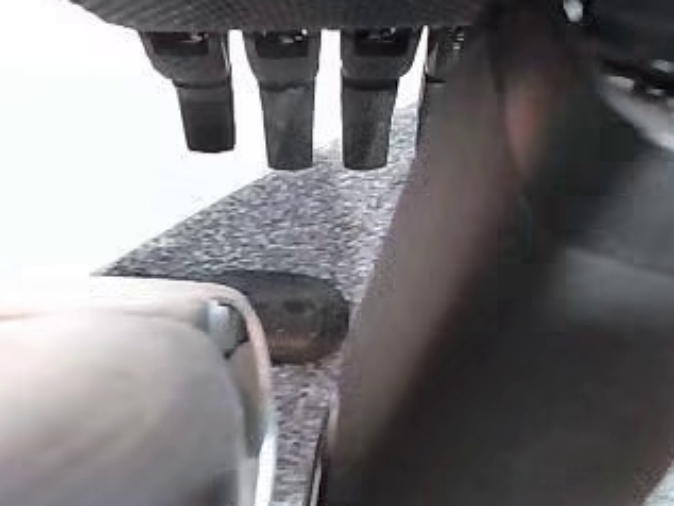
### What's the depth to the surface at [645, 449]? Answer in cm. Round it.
About 8cm

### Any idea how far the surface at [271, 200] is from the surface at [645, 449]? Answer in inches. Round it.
About 18in

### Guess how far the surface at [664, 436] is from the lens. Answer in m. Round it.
About 0.08m

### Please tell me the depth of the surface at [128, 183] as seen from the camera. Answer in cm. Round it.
About 52cm

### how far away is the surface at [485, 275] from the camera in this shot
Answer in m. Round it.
About 0.07m

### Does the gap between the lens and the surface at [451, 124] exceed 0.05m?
Yes

